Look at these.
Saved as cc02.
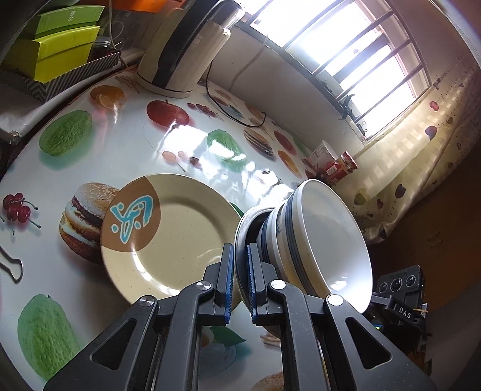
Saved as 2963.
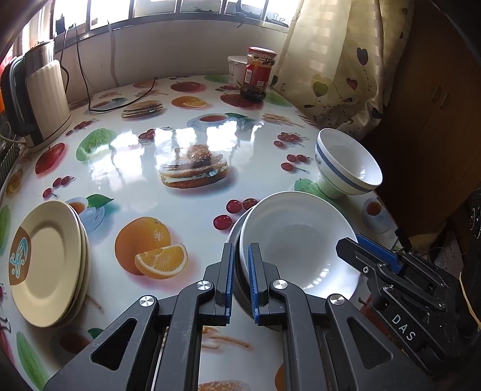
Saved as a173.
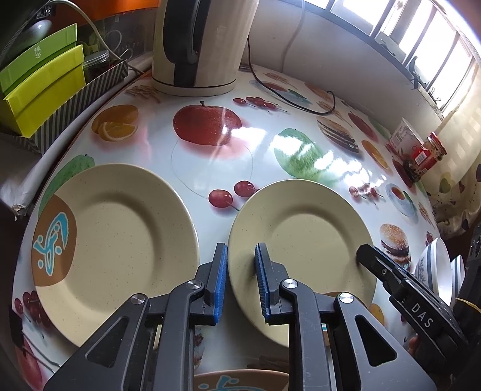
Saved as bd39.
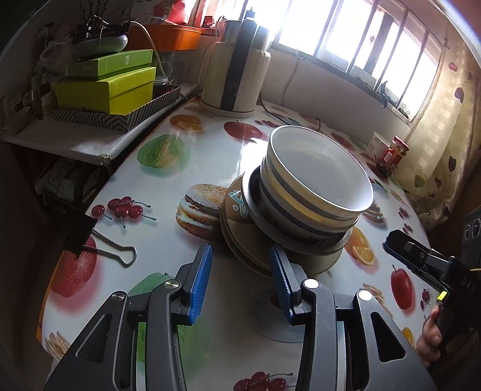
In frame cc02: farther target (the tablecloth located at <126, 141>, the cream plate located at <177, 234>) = the tablecloth
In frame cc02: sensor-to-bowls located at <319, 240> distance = 152 mm
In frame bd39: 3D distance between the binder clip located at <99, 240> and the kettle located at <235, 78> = 332 mm
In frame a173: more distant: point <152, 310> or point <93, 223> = point <93, 223>
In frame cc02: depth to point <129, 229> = 135 mm
